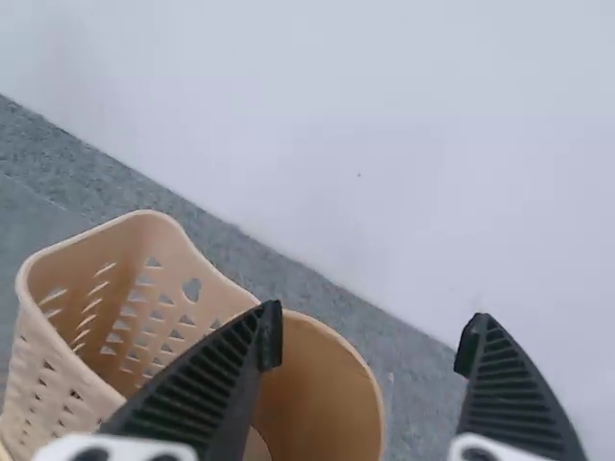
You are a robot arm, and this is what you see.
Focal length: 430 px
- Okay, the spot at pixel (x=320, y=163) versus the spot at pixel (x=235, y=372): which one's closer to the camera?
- the spot at pixel (x=235, y=372)
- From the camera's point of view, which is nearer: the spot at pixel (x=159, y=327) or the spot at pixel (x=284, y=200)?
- the spot at pixel (x=159, y=327)
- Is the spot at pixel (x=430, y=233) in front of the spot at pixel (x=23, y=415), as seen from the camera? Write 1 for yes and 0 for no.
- 0
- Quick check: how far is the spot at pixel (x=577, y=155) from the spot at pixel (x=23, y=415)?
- 440 millimetres
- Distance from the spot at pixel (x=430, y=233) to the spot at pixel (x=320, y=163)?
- 140 millimetres
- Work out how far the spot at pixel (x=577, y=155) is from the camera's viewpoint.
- 383 millimetres
